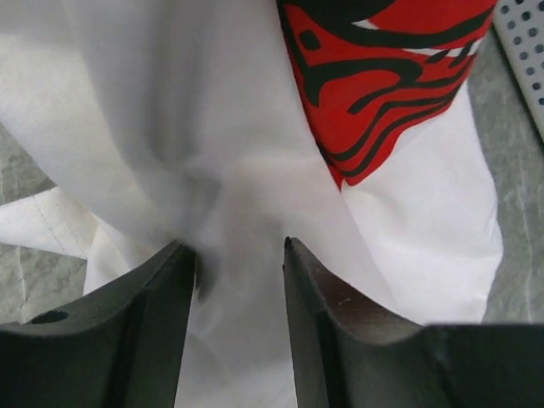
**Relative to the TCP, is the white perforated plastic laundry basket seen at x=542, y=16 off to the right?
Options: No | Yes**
Yes

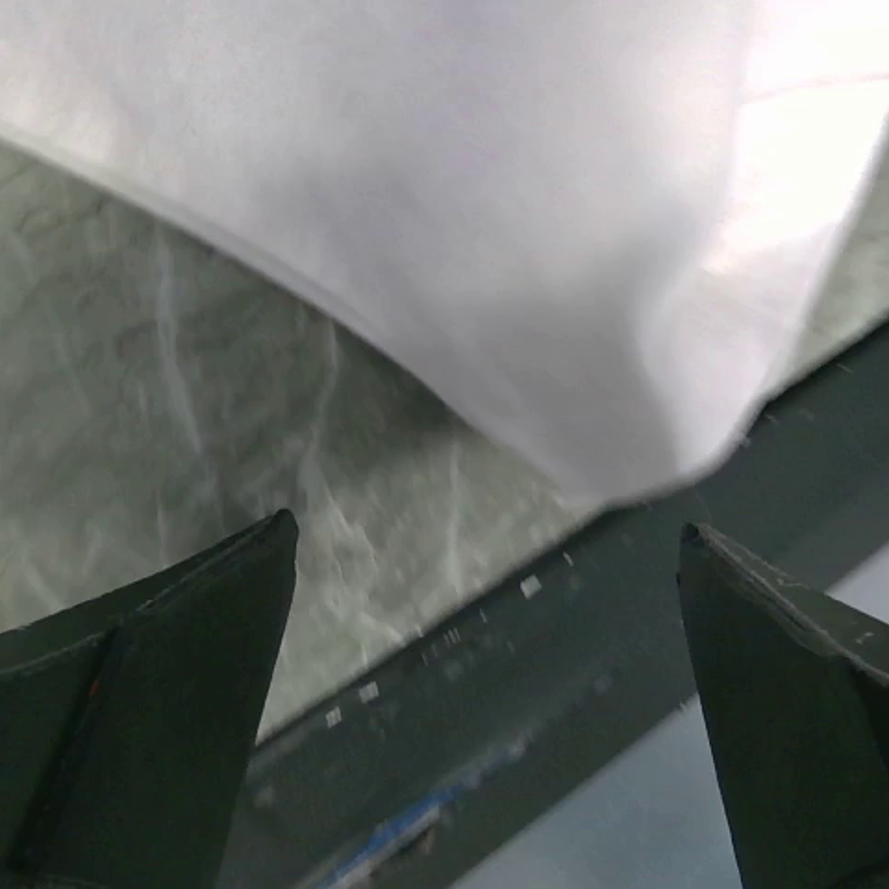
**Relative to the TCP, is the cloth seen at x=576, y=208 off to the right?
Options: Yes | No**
Yes

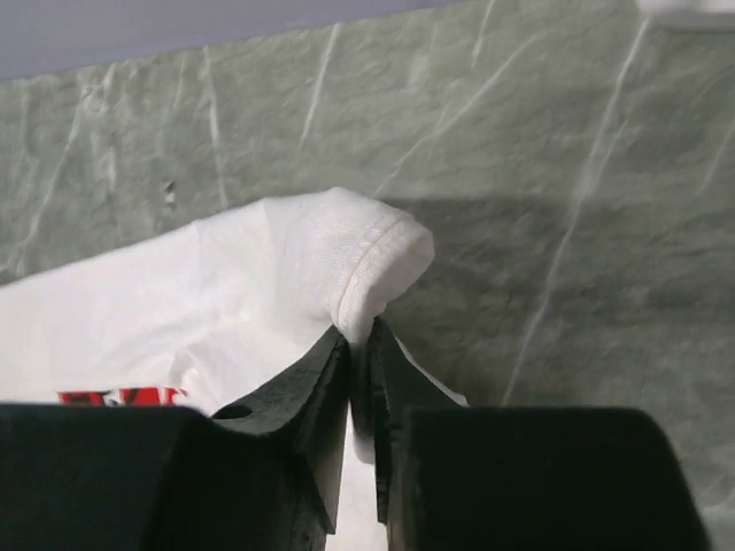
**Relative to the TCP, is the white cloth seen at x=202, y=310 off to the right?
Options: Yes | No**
No

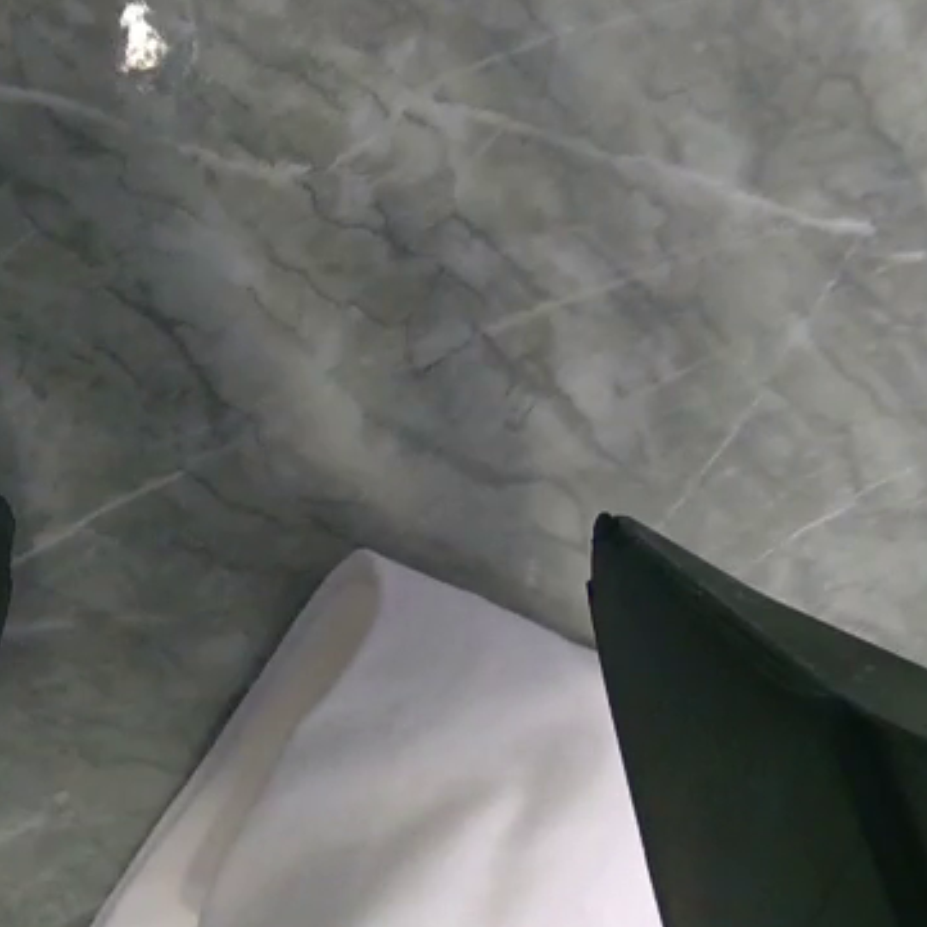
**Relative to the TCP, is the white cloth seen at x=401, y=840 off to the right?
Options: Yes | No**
Yes

